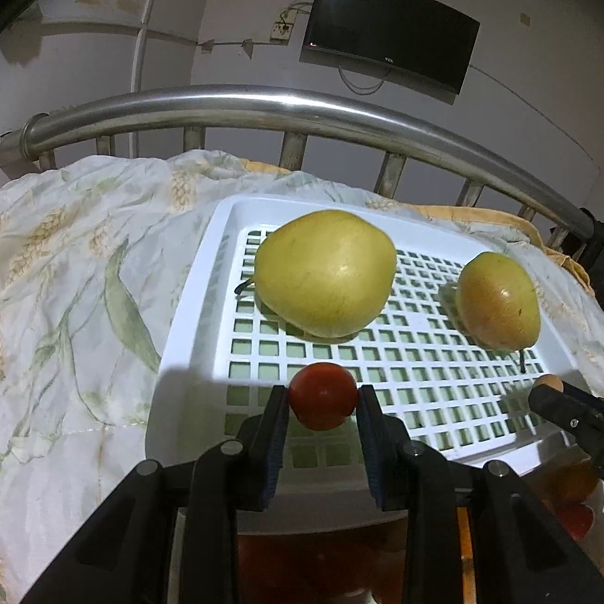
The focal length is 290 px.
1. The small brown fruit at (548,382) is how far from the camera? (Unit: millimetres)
139 mm.
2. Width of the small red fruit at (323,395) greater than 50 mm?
No.
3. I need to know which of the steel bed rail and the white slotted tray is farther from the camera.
The steel bed rail.
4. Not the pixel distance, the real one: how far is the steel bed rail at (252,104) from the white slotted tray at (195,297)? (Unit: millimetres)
271 mm.
